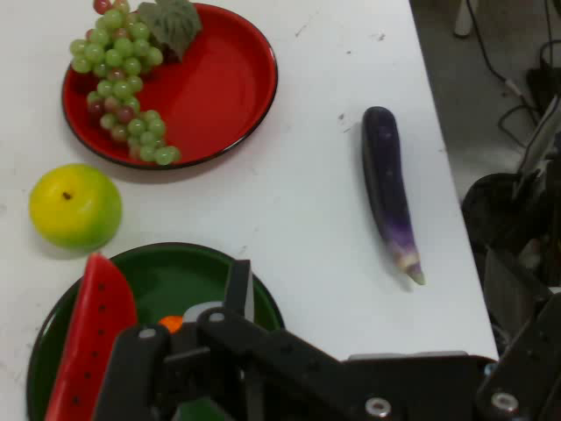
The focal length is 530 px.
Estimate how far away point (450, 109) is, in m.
1.603
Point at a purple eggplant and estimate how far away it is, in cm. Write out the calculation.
Location: (389, 189)
Edge pixels: (369, 200), (405, 194)
Apparent size = sqrt((405 - 369)**2 + (200 - 194)**2) = 36 px
Real size ~ 3.5 cm
Distance = focal length * real size / apparent size = 530 * 3.5 / 36 = 51.5 cm
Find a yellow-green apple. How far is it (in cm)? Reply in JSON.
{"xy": [76, 208], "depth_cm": 48.4}
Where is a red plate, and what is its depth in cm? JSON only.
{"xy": [219, 96], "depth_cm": 61.2}
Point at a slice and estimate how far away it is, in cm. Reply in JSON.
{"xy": [88, 342], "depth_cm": 42.4}
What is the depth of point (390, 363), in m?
0.115
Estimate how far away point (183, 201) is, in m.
0.552
